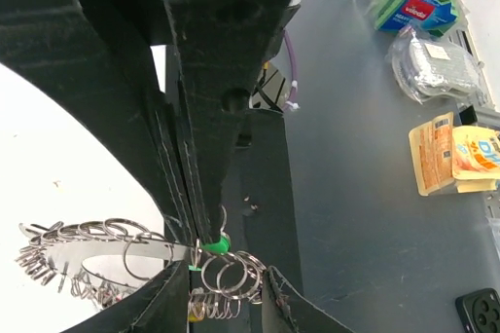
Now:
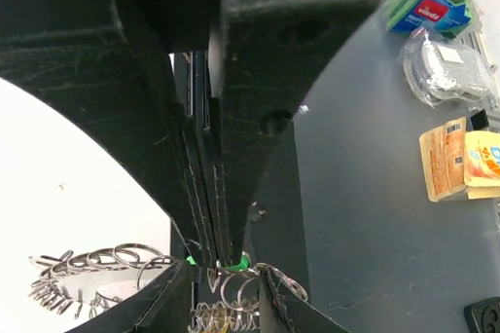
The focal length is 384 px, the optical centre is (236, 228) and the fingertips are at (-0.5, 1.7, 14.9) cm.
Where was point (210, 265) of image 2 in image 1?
[191, 243]
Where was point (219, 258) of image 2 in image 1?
[199, 236]
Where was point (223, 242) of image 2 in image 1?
[201, 220]
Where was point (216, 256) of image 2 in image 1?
[196, 234]
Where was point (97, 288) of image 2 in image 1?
[83, 261]
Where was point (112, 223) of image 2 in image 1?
[105, 210]
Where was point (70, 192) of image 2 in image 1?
[65, 188]
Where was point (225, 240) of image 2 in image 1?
[202, 217]
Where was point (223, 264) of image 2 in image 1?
[203, 241]
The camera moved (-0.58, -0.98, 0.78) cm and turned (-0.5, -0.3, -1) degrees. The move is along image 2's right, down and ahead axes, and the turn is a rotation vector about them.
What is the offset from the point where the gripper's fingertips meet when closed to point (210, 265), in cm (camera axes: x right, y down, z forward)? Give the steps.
Same point in image 1: (191, 243)
Lens distortion: small
Without the rotation = (191, 243) rotated by (0.5, 0.3, 1) degrees = (193, 239)
Parallax in y = 239 − 265 = -26 px
Pixels from centre = 239 − 228 = 11 px
Depth = (focal length × move down − pixels from centre × move ahead) / parallax = (384 × (-0.98) − 11 × 0.78) / (-26) = (-376.32 − 8.58) / (-26) = -384.9 / (-26) = 14.8 cm
Right of the camera = (x − centre x) × depth / focal length = (210 − 236) × 14.8 / 384 = -1.0 cm
Down from the camera = (y − centre y) × depth / focal length = (265 − 228) × 14.8 / 384 = 1.4 cm
From the fingertips = (right, down, depth) − fingertips = (-1.0, 1.4, 14.8) − (-0.5, 1.7, 14.9) = (-0.5, -0.3, -0.1) cm
Between the fingers? yes
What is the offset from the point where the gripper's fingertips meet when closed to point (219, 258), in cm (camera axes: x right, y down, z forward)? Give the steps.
Same point in image 1: (199, 236)
Lens distortion: small
Without the rotation = (199, 236) rotated by (0.5, 0.3, 1) degrees = (201, 232)
Parallax in y = 232 − 258 = -26 px
Pixels from centre = 232 − 228 = 4 px
Depth = (focal length × move down − pixels from centre × move ahead) / parallax = (384 × (-0.98) − 4 × 0.78) / (-26) = (-376.32 − 3.12) / (-26) = -379.44 / (-26) = 14.6 cm
Right of the camera = (x − centre x) × depth / focal length = (219 − 236) × 14.6 / 384 = -0.6 cm
Down from the camera = (y − centre y) × depth / focal length = (258 − 228) × 14.6 / 384 = 1.1 cm
From the fingertips = (right, down, depth) − fingertips = (-0.6, 1.1, 14.6) − (-0.5, 1.7, 14.9) = (-0.1, -0.6, -0.3) cm
Between the fingers? yes
